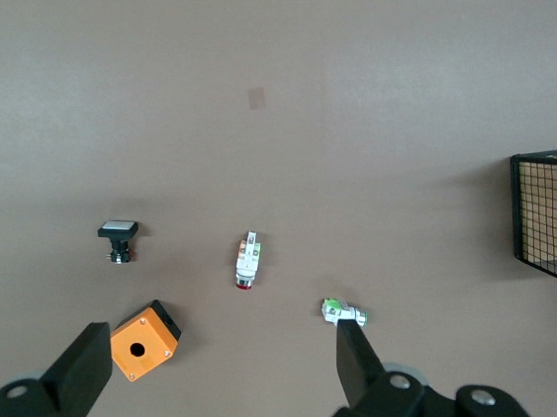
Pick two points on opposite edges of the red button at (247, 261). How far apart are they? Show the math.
True span ≈ 8.5 cm
Edge pixels: (243, 289), (252, 231)
Apparent span = √((252 - 243)² + (289 - 231)²) = 59 px
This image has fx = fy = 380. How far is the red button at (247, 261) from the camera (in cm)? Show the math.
Distance from the camera = focal length × true span / apparent span = 380 × 8.5 / 59 = 54.7 cm
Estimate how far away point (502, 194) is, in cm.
56.1
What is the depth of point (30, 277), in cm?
60.2
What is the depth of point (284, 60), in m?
0.549
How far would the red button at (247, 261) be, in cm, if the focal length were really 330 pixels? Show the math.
Distance from the camera = focal length × true span / apparent span = 330 × 8.5 / 59 = 47.5 cm
